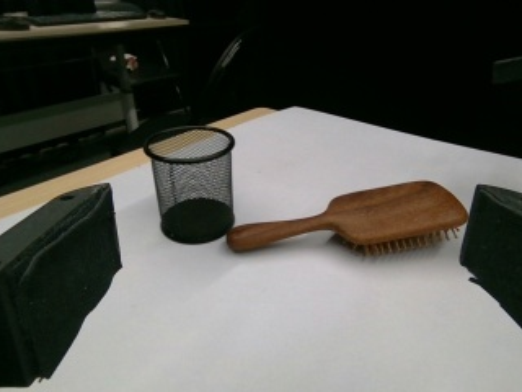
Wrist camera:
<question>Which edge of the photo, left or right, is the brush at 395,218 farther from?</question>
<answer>left</answer>
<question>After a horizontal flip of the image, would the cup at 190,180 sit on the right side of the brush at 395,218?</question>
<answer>yes</answer>
